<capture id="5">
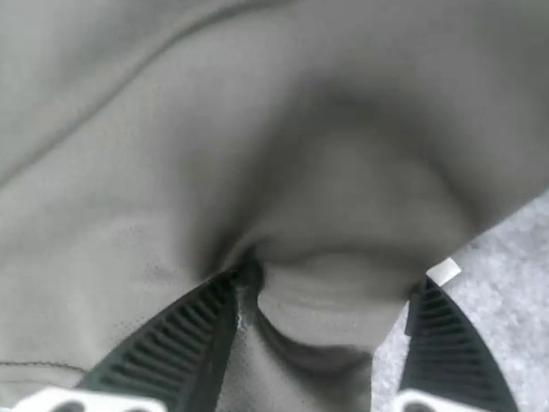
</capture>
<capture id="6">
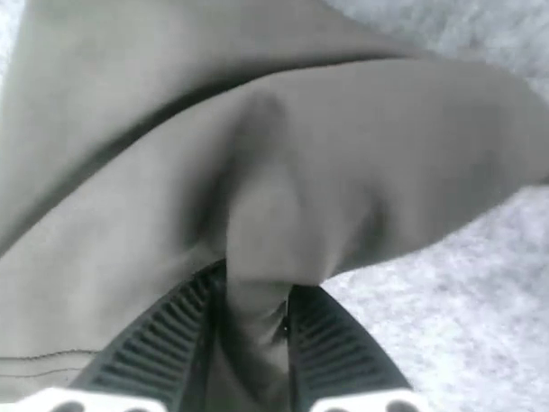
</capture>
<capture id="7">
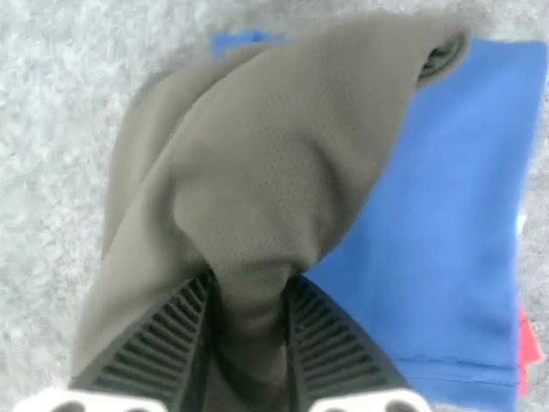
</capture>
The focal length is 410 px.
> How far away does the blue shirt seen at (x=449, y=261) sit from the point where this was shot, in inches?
Around 7.3 in.
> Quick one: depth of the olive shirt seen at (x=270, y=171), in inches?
Around 4.5 in.
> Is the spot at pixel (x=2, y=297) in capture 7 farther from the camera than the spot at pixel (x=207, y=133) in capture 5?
Yep.
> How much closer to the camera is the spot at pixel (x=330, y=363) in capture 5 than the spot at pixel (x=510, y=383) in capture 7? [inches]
1.7 in.
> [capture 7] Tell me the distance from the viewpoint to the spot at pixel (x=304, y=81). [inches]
Around 4.5 in.
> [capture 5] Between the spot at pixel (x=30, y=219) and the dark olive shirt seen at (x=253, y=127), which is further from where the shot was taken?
The spot at pixel (x=30, y=219).
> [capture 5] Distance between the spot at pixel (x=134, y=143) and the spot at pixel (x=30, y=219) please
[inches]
Around 1.9 in.
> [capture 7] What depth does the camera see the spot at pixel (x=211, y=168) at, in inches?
Around 4.6 in.
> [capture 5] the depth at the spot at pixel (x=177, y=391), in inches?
Around 3.2 in.
